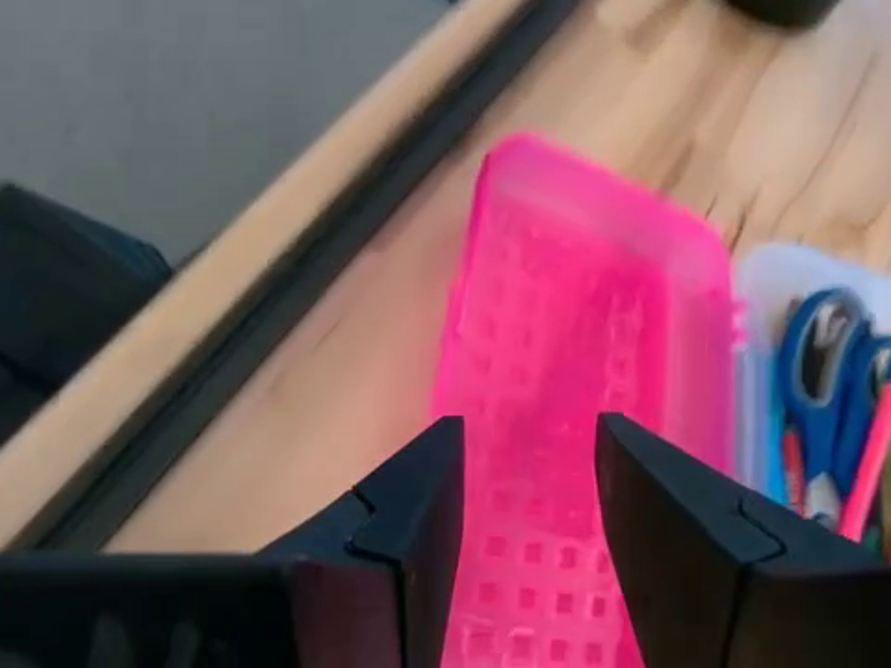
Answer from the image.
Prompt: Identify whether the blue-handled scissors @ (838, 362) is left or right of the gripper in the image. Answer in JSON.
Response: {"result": "right"}

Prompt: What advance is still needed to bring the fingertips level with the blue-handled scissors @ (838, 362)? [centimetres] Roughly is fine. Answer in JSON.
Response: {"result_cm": 17}

